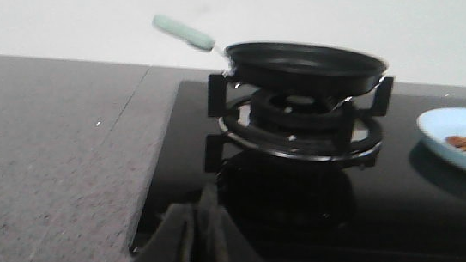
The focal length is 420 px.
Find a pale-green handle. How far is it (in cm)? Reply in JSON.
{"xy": [199, 39], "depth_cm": 40.5}
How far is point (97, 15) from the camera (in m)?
0.709
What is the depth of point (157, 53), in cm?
73.4
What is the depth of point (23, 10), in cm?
70.8
